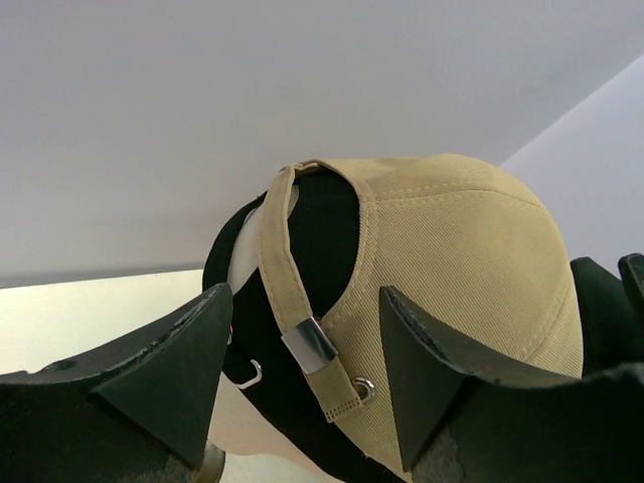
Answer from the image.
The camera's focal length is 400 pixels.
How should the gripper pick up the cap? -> Pinch the fabric gently
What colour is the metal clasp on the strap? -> Silver
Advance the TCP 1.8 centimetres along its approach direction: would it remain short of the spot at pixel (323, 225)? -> yes
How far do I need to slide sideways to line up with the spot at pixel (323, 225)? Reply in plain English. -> For the spot at pixel (323, 225): 0.6 centimetres right.
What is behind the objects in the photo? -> A plain, pale grey surface
